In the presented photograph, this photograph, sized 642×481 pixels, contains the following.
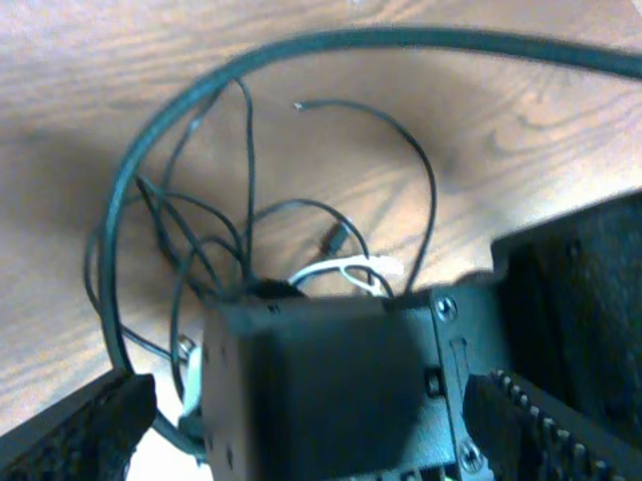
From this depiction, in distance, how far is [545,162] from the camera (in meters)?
0.568

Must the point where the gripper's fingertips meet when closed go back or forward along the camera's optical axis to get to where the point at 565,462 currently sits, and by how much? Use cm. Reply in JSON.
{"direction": "back", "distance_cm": 2.7}

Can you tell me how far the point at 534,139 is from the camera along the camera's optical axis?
22.54 inches

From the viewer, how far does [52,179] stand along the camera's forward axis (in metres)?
0.356

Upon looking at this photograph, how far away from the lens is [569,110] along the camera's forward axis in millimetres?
615

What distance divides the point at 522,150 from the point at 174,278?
45.2 centimetres

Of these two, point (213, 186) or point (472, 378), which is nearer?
point (472, 378)

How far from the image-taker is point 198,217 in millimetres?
390

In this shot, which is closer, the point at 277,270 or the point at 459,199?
the point at 277,270

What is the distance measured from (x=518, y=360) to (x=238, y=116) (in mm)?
373

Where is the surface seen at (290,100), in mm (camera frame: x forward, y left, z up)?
(458, 32, 147)

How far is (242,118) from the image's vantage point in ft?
1.421

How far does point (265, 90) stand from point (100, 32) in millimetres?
163

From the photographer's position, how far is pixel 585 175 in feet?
1.931

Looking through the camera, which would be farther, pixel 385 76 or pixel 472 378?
pixel 385 76

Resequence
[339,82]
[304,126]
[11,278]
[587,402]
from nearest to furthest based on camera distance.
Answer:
[587,402] → [11,278] → [304,126] → [339,82]

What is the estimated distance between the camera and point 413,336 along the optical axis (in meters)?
0.111

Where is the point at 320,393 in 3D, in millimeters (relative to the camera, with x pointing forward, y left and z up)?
(97, 0, -34)

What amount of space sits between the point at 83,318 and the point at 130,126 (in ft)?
0.573

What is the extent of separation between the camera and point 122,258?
35.9cm

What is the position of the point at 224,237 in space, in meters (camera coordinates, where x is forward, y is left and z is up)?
(0.394, 0.088, 0.003)

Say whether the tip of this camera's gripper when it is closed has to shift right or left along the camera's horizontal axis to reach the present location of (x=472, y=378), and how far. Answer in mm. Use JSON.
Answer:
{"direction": "right", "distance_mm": 41}

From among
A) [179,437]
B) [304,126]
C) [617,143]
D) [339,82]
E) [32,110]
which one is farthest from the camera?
[617,143]

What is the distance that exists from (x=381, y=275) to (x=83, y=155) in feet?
0.969

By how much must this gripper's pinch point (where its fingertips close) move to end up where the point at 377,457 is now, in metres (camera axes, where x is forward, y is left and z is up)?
(0.003, -0.015, -0.016)

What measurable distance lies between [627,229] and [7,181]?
16.06 inches

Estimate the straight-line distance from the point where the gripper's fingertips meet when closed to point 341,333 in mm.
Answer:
16
